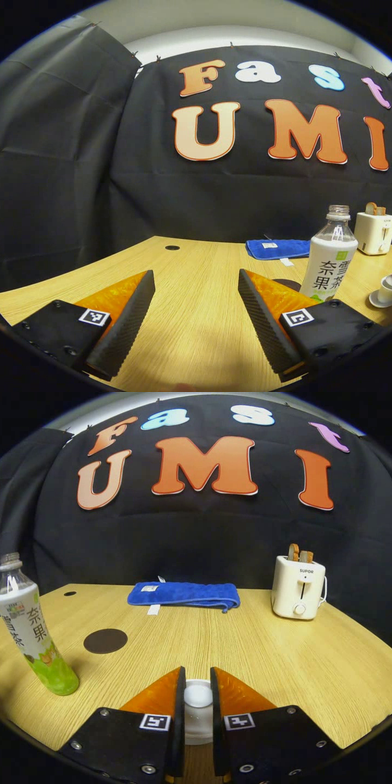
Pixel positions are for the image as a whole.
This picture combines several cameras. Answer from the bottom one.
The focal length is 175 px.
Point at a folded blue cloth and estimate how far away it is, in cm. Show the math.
Position in the image: (183, 594)
Edges: (128, 594), (240, 597)
Size in pixels = √((240 - 128)² + (597 - 594)²) = 112 px
Real size ≈ 36.7 cm
Depth = focal length × real size / size in pixels = 175 × 36.7 / 112 = 57.3 cm
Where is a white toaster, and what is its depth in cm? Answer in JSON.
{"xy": [298, 587], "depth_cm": 39.5}
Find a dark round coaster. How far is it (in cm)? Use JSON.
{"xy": [106, 640], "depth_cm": 32.0}
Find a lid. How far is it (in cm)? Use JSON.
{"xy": [198, 695], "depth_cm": 11.6}
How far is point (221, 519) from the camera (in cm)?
57.2
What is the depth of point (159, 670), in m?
0.253
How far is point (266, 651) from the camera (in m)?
0.299
